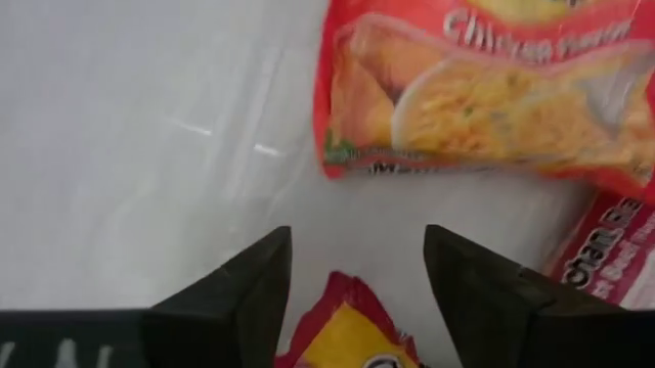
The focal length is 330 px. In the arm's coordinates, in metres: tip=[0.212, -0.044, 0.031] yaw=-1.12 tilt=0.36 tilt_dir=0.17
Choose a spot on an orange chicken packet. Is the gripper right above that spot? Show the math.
Orange chicken packet: at (491, 93)
Where the gripper would land: (343, 229)
Gap right in the picture ≈ 0.047 m
Gap up in the picture ≈ 0.052 m
Picture right, in the arm's axes = (cos(yaw), sin(yaw)) = (cos(-1.12), sin(-1.12)) = (0.436, -0.900)
Picture up, in the arm's axes = (-sin(yaw), cos(yaw)) = (0.900, 0.436)
Move = gap right × picture right + gap up × picture up = 0.047 × (0.436, -0.900) + 0.052 × (0.900, 0.436) = (0.067, -0.020) m
New position = tip + move = (0.212, -0.044) + (0.067, -0.020) = (0.279, -0.064) m
Distance to move = √(0.067² + (-0.020)²) = 0.070 m
Lined up (within 0.02 m)? 0.070 ≥ 0.02, so no
